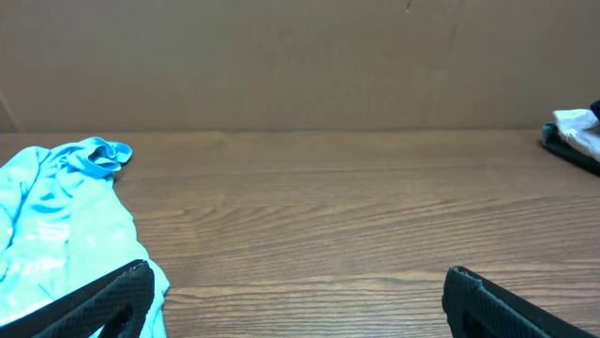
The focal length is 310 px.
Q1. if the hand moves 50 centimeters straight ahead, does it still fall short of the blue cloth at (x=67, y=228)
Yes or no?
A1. No

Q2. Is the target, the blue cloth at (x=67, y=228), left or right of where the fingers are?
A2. Easy: left.

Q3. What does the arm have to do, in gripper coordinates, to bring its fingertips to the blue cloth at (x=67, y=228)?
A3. Shift 25.9 centimeters to the left, 13.4 centimeters down and 20.1 centimeters forward.

